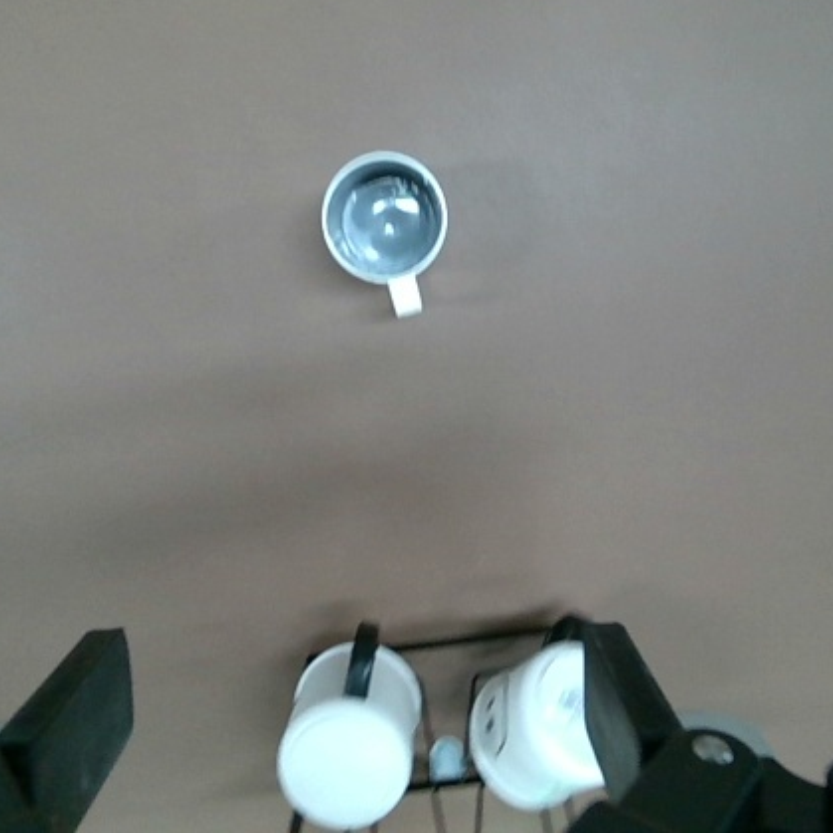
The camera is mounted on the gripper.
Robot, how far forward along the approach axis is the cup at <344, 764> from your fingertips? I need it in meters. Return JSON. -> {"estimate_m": 0.296}
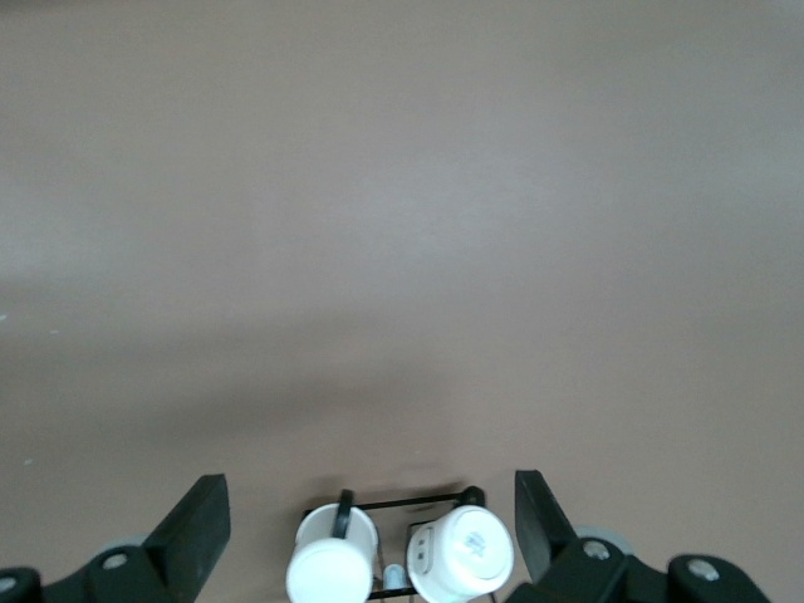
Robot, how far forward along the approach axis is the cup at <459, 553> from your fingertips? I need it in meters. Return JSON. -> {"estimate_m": 0.300}
